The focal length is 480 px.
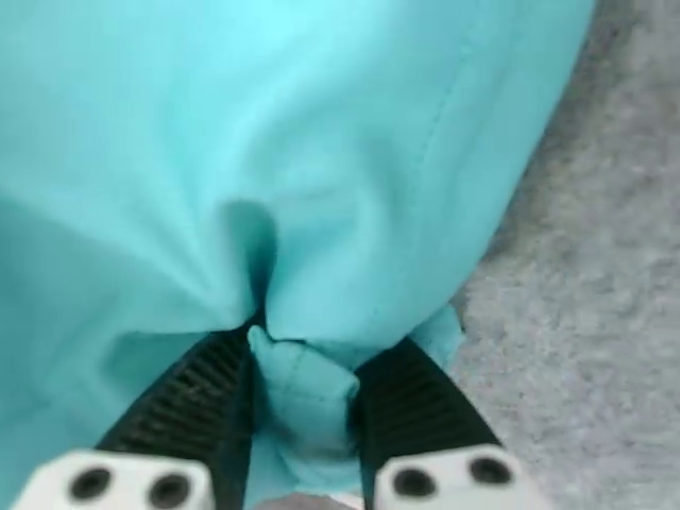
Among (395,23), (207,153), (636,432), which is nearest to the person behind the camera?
(395,23)

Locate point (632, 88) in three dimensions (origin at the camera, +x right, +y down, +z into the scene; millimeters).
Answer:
(58, -31, 93)

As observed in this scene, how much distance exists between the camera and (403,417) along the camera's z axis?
0.089m

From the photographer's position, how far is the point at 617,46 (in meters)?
0.090

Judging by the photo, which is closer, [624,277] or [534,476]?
[624,277]

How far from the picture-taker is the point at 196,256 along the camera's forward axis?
4.66 inches

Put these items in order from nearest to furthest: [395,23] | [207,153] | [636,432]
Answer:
1. [395,23]
2. [207,153]
3. [636,432]

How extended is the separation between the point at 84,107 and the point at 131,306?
5.2 cm

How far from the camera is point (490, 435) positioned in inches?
3.29

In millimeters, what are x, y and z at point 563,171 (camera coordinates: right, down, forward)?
(49, -16, 103)

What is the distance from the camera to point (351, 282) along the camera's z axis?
10.0cm

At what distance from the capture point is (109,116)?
0.371 ft

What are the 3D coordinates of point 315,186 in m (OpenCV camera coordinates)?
(-0.004, -0.013, 0.101)

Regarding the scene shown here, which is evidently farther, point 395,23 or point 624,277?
point 624,277

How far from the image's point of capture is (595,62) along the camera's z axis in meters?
0.092

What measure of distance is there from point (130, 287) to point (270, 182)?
0.176 feet

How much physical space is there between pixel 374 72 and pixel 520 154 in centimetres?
3.3

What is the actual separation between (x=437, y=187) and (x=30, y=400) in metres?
0.134

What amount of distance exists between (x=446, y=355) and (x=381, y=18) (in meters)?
0.082

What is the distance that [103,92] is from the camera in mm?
111

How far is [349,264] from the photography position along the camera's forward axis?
99mm

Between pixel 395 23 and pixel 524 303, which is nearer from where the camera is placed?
pixel 395 23

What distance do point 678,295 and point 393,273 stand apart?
0.231 feet
